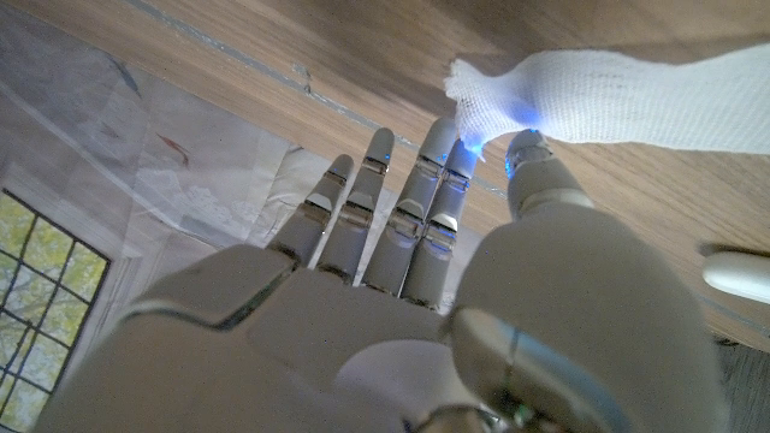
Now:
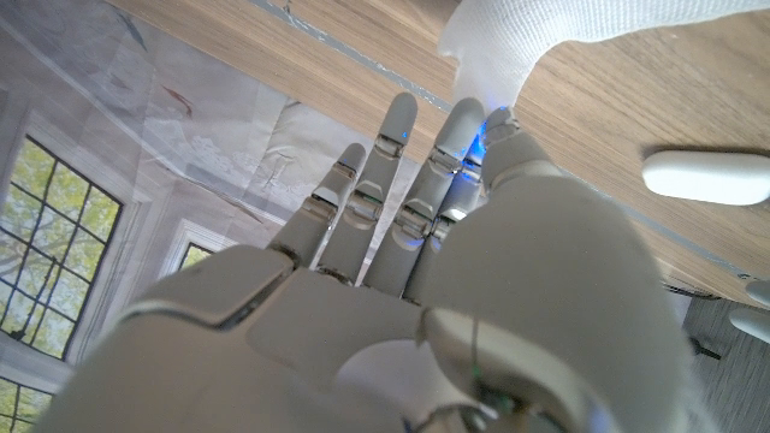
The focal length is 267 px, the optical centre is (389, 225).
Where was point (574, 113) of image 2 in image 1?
[630, 208]
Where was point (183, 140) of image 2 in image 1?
[178, 190]
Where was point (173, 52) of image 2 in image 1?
[170, 98]
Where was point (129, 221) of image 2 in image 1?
[117, 279]
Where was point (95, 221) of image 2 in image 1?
[79, 280]
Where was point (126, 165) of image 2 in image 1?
[116, 218]
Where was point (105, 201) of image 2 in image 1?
[90, 258]
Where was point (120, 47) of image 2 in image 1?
[113, 94]
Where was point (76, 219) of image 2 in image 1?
[57, 278]
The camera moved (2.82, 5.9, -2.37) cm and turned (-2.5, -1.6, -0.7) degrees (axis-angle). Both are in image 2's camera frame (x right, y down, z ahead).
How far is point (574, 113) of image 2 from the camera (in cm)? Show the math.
Same point in image 1: (630, 208)
Lens distortion: small, but non-square pixels can throw off triangulation
Depth by eye ≈ 19.3 cm
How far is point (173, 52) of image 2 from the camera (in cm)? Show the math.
Same point in image 1: (170, 98)
Lens distortion: small, but non-square pixels can throw off triangulation
Depth by eye ≈ 44.1 cm
